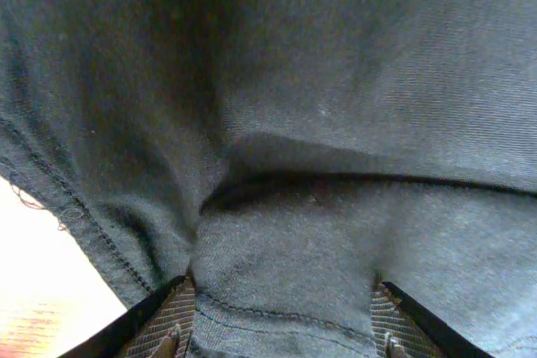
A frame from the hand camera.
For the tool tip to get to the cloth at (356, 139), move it 0.022 m right, 0.041 m up and 0.020 m forward.
